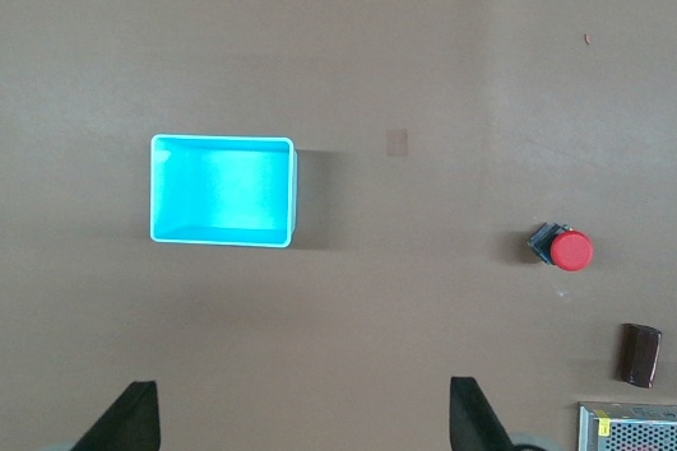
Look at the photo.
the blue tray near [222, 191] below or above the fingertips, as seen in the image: above
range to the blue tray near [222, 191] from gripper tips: 0.420 m
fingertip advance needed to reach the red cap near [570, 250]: 0.299 m
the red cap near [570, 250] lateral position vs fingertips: 0.228 m to the right
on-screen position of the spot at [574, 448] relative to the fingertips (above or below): below
